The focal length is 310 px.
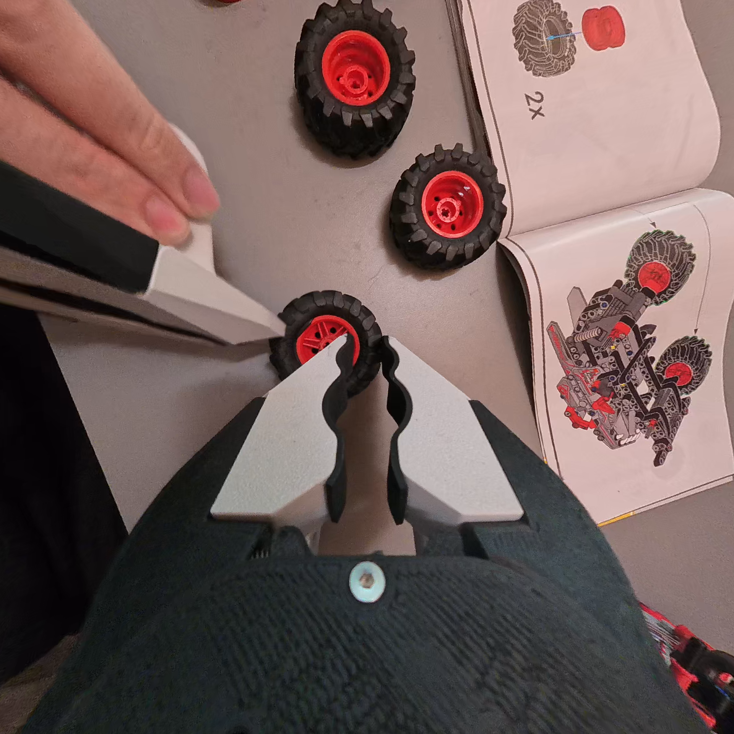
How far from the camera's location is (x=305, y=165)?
16.1 centimetres

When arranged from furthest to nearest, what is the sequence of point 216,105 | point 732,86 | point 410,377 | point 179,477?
1. point 732,86
2. point 216,105
3. point 410,377
4. point 179,477

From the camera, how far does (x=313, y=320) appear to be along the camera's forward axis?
0.477 ft

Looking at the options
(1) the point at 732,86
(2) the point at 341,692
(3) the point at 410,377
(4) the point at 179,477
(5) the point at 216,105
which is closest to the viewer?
(2) the point at 341,692

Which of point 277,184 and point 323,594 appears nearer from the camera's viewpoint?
point 323,594

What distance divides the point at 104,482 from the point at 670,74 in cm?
42.6

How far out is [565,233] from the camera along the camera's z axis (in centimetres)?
16.8

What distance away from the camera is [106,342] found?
0.16 m

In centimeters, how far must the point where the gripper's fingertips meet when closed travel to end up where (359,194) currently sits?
8.0

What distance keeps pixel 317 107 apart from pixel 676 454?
0.29 m

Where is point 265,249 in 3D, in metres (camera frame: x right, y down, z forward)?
(-0.054, -0.062, 0.163)

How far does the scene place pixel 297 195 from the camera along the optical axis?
162 millimetres

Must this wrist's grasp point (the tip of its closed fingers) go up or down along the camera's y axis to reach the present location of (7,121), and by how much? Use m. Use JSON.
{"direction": "up", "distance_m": 0.033}

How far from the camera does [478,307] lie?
0.586ft

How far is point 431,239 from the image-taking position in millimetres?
147

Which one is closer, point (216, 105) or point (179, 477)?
point (179, 477)

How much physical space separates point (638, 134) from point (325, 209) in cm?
17.5

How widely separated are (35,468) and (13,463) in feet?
0.04

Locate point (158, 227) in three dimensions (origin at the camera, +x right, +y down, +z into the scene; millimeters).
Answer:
(-58, -38, 85)

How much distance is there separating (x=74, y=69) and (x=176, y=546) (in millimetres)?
104

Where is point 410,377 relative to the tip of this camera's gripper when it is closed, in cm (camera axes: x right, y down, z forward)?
(1.5, 1.8, -4.9)

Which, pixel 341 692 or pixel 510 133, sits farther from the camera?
pixel 510 133

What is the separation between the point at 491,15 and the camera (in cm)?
15.7

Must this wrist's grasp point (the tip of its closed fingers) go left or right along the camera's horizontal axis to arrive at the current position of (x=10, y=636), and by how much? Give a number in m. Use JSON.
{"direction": "left", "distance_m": 0.209}

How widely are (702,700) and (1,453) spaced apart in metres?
0.38

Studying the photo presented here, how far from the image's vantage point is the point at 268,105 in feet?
0.51

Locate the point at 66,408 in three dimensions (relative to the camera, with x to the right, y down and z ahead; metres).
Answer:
(-0.196, 0.027, 0.201)
